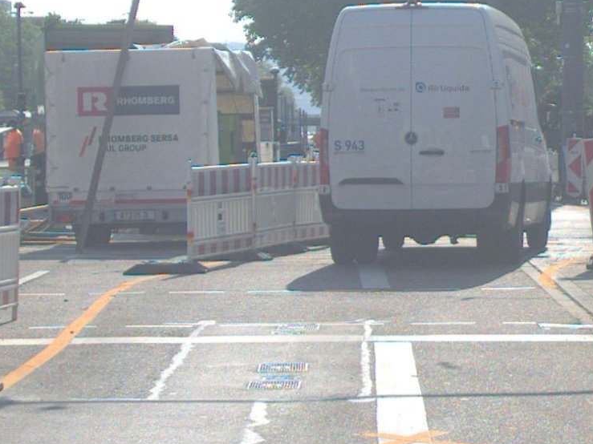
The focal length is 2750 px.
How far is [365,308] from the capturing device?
21.4 m

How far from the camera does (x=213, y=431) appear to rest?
13248 millimetres

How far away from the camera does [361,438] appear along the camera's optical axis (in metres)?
12.9

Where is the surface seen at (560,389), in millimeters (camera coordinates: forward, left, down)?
(14989, -1439, 911)

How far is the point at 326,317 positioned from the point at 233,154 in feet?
42.0

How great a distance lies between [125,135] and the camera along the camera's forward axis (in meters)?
33.2

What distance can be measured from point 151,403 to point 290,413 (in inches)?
37.6

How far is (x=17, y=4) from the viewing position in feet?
50.8

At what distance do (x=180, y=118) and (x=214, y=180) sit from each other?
855 millimetres

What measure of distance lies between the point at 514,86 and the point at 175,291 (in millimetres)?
5022

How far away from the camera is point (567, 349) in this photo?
1783 cm

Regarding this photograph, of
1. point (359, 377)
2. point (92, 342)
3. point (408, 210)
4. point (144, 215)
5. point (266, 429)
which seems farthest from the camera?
point (144, 215)

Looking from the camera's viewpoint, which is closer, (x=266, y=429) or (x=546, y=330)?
(x=266, y=429)

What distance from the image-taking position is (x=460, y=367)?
54.3 feet

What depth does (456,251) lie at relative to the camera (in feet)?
96.8

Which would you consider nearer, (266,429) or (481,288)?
(266,429)

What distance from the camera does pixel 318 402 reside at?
1467 centimetres

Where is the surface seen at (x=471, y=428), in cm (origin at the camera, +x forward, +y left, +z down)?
(1320, -84, 98)

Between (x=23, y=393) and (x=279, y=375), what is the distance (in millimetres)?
1694

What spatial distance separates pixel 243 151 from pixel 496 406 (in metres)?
19.3

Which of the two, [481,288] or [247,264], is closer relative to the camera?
[481,288]

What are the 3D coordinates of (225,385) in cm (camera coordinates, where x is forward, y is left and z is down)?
(1553, 40, 91)

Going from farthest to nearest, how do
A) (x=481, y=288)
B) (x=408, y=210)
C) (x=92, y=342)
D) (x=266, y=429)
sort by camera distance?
(x=408, y=210), (x=481, y=288), (x=92, y=342), (x=266, y=429)
